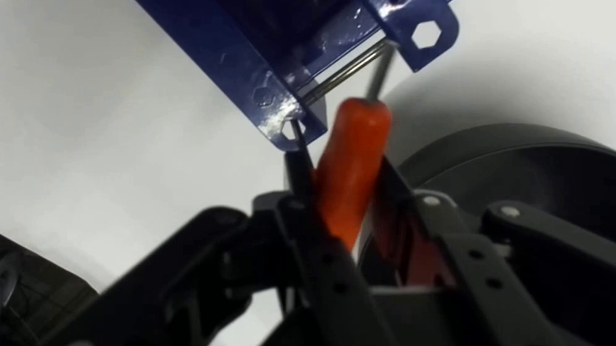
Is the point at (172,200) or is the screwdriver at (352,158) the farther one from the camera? the point at (172,200)
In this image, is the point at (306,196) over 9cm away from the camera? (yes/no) yes
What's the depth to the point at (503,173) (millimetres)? 312mm
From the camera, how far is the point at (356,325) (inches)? 2.9in
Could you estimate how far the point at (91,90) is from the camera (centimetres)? 32.4cm
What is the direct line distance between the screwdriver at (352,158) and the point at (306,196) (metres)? 0.020m
